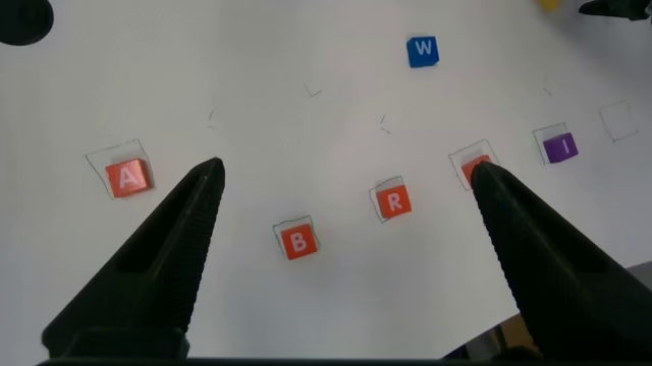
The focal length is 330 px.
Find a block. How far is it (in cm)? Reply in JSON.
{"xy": [127, 173], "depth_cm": 30.0}
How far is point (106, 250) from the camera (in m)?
0.306
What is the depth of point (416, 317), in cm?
36.1
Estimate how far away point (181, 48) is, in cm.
33.2
